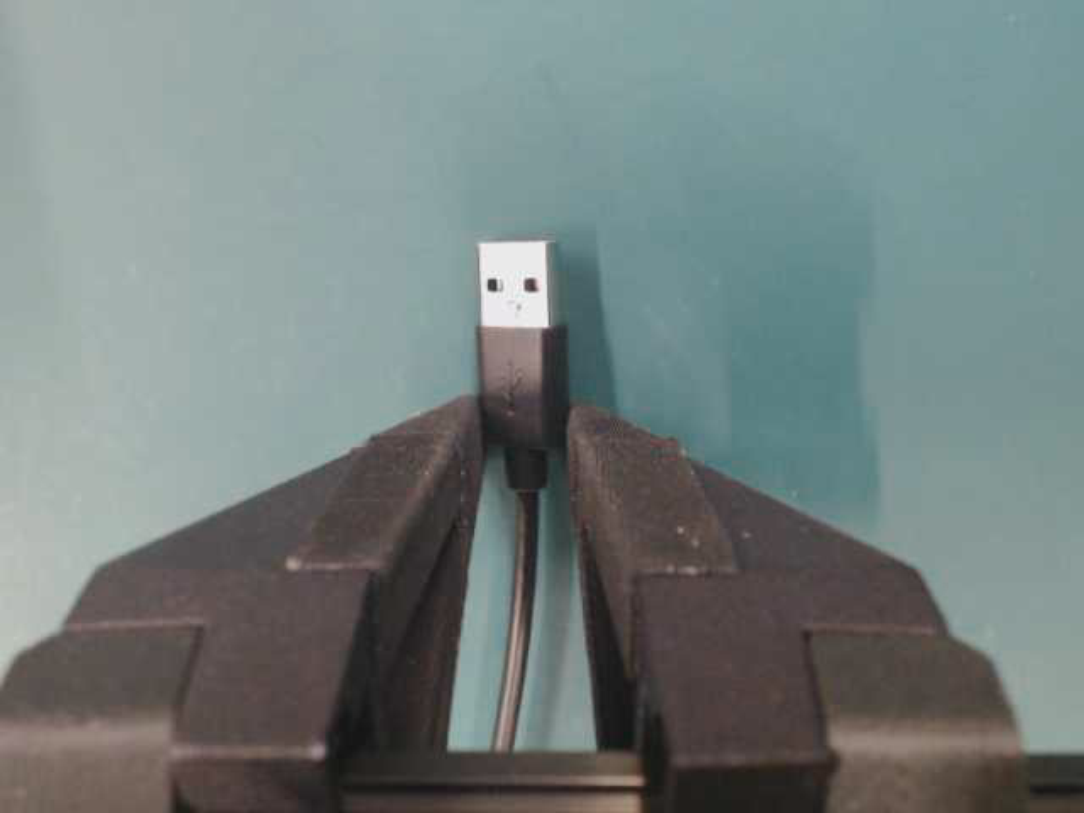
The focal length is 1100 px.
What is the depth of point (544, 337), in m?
0.18
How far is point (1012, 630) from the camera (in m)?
0.18
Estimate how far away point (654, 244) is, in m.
0.18
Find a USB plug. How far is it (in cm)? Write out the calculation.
Location: (519, 322)
Endpoints: (519, 241), (525, 449)
Apparent size = sqrt((525 - 519)**2 + (449 - 241)**2) = 208 px
Physical size ~ 3.3 cm
Depth = focal length * physical size / apparent size = 1100 * 3.3 / 208 = 17.5 cm
